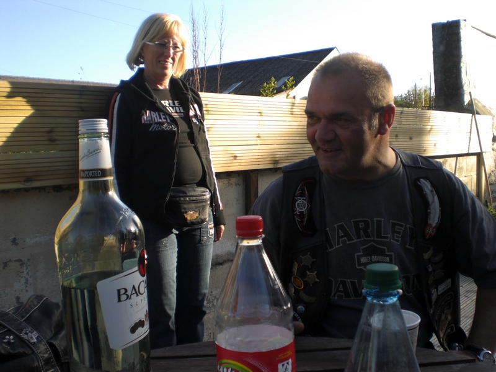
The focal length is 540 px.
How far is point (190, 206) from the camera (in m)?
2.047
